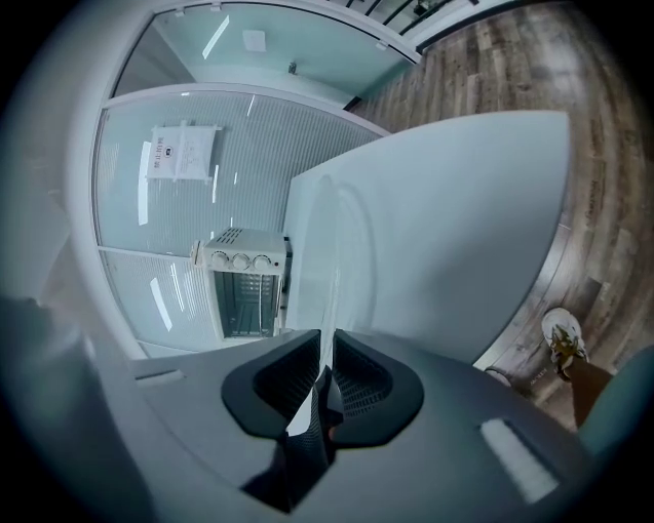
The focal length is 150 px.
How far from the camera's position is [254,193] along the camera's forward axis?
82.6 cm

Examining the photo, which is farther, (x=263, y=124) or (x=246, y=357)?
(x=263, y=124)

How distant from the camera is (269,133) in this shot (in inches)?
27.49

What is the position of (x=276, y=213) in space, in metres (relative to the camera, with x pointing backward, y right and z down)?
(-0.918, -0.316, -0.299)

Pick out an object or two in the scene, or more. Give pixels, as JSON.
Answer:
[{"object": "plate", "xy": [333, 255]}]

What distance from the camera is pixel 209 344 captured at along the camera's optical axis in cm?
119.6

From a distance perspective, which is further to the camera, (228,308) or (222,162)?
(222,162)

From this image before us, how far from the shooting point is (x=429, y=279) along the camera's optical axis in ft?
0.218

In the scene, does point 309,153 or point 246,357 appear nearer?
point 246,357

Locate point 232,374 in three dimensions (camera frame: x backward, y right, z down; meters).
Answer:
(-0.051, -0.039, 0.048)

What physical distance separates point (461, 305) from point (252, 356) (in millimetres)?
97

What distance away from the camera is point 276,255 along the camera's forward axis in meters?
0.443

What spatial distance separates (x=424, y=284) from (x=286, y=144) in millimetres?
1017

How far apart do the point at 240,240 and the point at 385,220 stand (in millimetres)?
486

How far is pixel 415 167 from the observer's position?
0.239 feet

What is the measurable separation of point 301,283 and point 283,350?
27.0 cm

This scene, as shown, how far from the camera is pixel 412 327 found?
7.4cm

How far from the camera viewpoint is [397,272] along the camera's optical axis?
0.287ft
